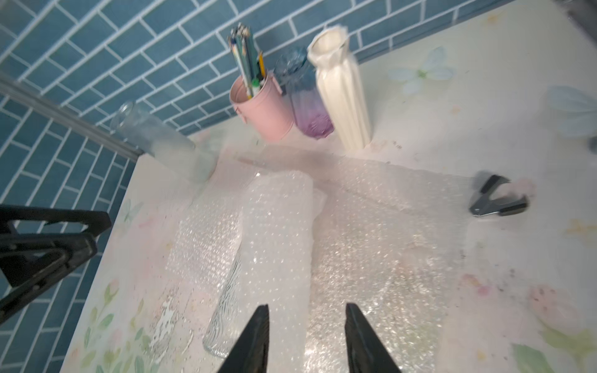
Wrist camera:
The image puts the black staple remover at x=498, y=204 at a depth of twenty-seven centimetres.
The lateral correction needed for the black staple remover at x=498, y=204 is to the right.
